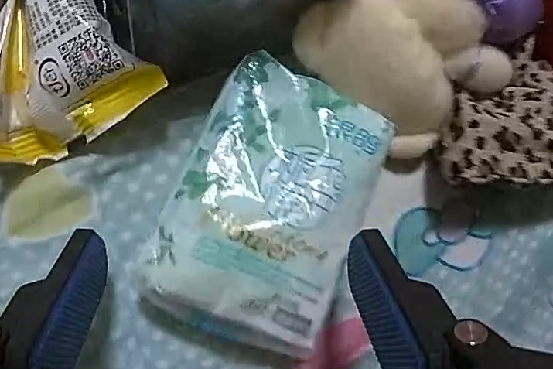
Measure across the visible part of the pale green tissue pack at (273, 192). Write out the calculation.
Actual size ≈ 7.8 cm
Edge pixels: (215, 333), (320, 82)
Apparent size = √((320 − 215)² + (333 − 82)²) = 272 px
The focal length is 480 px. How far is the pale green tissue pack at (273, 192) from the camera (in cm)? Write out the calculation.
Distance from the camera = focal length × actual size ÷ apparent size = 480 × 7.8 ÷ 272 = 13.8 cm
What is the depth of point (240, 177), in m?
0.13
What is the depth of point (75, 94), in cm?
13.3
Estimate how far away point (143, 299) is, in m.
0.13
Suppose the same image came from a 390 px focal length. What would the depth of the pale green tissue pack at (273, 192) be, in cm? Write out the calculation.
Distance from the camera = focal length × actual size ÷ apparent size = 390 × 7.8 ÷ 272 = 11.2 cm
